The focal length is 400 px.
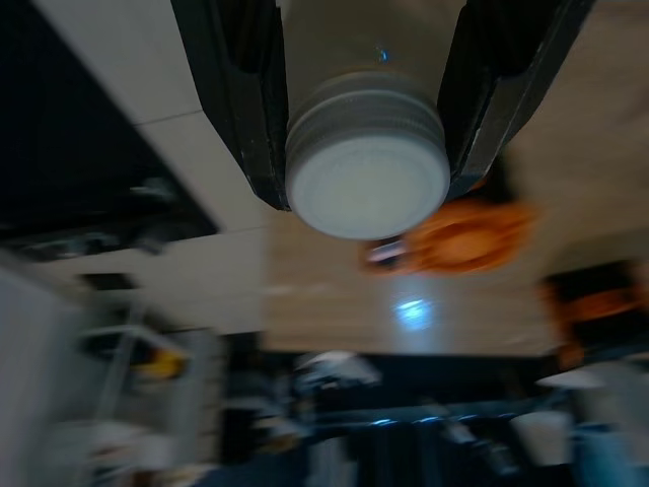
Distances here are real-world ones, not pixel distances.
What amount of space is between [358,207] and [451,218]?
0.097 m

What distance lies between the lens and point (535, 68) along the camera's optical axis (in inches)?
2.51

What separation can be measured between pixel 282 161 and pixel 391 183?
2.3 cm

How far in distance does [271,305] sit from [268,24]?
387 mm

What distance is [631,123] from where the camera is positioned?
0.741ft

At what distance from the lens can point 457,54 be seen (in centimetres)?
7.7

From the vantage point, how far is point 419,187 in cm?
8.0

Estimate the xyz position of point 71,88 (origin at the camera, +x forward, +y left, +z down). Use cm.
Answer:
(94.7, 59.8, -38.1)

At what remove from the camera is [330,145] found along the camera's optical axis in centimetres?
7.3

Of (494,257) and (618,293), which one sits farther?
(618,293)

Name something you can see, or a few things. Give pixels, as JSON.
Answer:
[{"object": "white-capped clear bottle", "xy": [365, 167]}]

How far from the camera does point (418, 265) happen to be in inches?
7.87

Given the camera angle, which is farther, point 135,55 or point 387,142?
point 135,55

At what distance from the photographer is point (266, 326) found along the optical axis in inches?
19.17

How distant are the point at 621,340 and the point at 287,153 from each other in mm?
385

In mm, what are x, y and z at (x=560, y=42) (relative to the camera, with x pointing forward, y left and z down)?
(62, -37, -32)

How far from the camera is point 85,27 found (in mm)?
842

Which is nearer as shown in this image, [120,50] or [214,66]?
[214,66]
